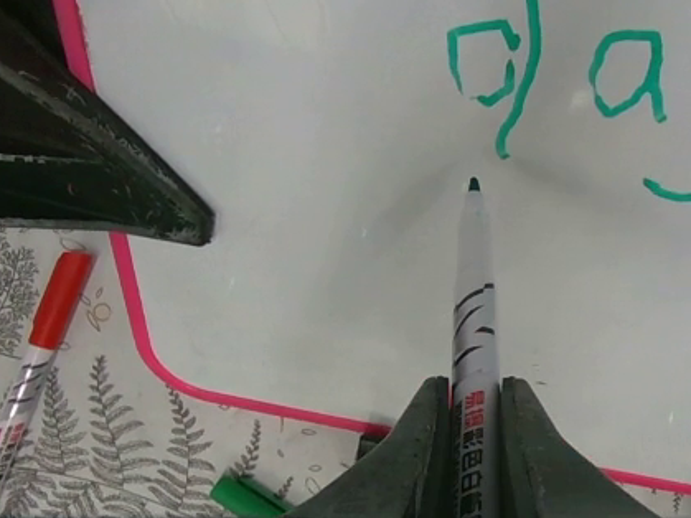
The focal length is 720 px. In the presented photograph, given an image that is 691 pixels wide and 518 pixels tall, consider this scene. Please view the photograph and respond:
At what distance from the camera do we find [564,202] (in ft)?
0.66

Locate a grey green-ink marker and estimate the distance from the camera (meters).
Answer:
(474, 334), 0.148 meters

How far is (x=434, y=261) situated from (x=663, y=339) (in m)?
0.08

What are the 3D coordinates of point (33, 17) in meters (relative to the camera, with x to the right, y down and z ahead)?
(-0.082, -0.065, 0.216)

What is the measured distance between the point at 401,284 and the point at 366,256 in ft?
0.05

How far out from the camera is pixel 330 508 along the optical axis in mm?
83

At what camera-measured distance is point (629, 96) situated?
177 millimetres

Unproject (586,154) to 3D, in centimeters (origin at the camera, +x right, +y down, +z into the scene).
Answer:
(6.6, -2.9, 19.0)

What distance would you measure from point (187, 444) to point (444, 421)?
220 mm

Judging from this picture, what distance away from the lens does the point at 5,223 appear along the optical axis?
0.778 ft

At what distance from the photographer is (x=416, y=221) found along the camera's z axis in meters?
0.22

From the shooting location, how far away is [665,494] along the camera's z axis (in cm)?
27.8

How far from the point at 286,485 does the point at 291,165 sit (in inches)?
5.99

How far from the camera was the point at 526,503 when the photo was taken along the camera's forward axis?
3.20 inches

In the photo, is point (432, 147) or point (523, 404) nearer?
point (523, 404)

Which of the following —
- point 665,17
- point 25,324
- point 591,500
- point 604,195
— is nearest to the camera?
point 591,500

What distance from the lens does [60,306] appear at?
32.3cm

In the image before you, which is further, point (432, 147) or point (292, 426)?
point (292, 426)
